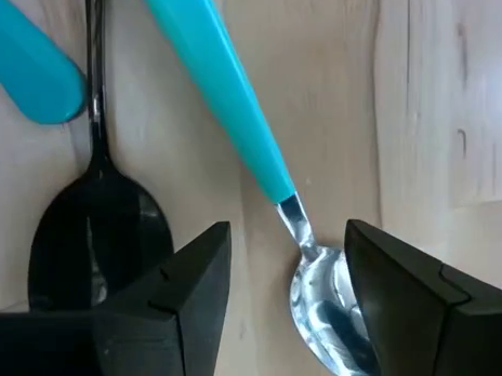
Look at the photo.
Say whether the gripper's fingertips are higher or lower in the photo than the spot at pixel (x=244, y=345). In the photo, the gripper's fingertips appear higher than the spot at pixel (x=244, y=345).
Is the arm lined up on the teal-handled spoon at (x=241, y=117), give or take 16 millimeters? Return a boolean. false
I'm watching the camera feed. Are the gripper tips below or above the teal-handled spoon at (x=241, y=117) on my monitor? The gripper tips appear below the teal-handled spoon at (x=241, y=117) in the photo.
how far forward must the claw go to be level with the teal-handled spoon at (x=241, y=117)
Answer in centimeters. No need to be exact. Around 2 centimeters to go.
